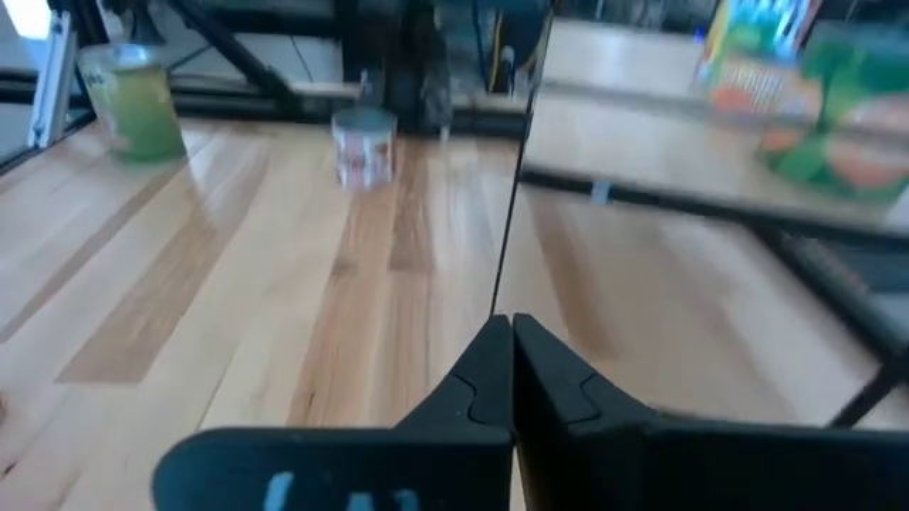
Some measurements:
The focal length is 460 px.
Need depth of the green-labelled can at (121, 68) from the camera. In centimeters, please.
40.9 cm.
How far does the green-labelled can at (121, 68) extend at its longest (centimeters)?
11.4 cm.
